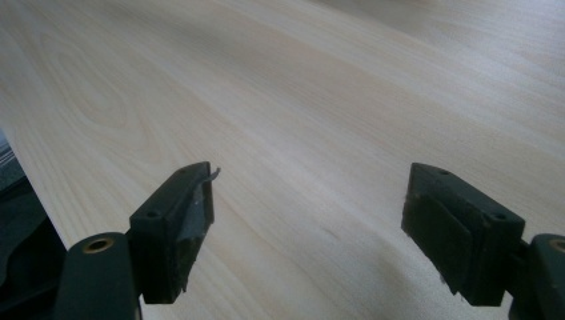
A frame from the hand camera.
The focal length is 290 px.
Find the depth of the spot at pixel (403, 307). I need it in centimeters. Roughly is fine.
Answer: I'd estimate 12 centimeters.
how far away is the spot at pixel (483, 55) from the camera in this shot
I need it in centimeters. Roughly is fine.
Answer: Approximately 18 centimeters.
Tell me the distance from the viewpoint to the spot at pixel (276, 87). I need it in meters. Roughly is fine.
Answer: 0.19 meters or so.
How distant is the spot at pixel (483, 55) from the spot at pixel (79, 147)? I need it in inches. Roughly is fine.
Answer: My estimate is 10 inches.
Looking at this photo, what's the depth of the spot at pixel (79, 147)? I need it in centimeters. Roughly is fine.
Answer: The depth is 19 centimeters.
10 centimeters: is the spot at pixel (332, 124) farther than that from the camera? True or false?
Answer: True
